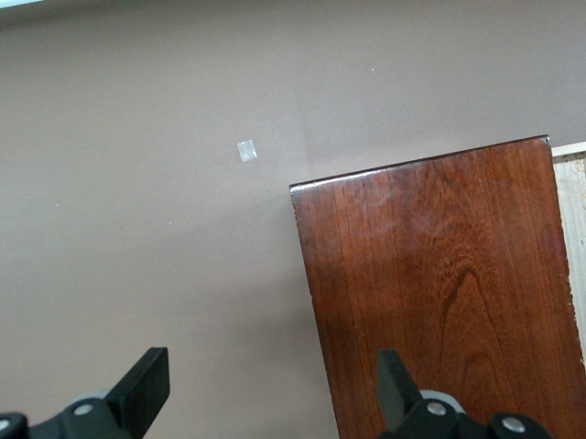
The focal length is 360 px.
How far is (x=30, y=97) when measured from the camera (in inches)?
21.67

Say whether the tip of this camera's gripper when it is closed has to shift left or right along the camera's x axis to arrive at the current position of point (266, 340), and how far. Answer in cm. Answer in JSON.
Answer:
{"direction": "left", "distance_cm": 3.6}

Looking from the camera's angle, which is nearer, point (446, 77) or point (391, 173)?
point (391, 173)

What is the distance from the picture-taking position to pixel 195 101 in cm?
54.6

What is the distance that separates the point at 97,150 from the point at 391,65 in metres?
0.475

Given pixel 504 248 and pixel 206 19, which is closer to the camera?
pixel 504 248

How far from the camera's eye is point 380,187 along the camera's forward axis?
344mm

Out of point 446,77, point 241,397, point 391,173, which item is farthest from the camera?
point 241,397

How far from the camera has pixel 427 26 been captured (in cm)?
53.5

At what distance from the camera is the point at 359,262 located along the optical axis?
1.143 feet

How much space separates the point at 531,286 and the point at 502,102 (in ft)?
1.065

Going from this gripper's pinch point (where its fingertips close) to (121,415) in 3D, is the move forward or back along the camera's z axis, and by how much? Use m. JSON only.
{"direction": "back", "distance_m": 0.050}

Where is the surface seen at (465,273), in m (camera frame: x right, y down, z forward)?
(0.167, 0.049, 0.348)

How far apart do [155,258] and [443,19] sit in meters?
0.579

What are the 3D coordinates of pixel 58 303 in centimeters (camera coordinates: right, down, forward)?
(-38.5, 12.9, 56.9)

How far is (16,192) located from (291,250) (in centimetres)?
44.7

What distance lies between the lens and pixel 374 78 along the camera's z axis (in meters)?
0.541

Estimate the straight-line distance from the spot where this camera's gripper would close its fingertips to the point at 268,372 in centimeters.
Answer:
44.5

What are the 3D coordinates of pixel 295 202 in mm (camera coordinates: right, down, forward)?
(-1, -20, 346)

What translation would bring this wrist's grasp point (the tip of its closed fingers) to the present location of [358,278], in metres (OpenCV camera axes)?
(0.072, -0.008, 0.185)

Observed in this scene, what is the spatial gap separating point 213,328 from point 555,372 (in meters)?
0.447

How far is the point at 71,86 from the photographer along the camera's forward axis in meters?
0.548

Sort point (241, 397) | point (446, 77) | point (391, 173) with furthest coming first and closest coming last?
1. point (241, 397)
2. point (446, 77)
3. point (391, 173)

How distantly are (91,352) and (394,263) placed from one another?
51.5cm

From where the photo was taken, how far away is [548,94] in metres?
0.538

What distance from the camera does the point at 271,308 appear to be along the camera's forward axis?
1.851 feet

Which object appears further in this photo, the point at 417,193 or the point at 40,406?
the point at 40,406
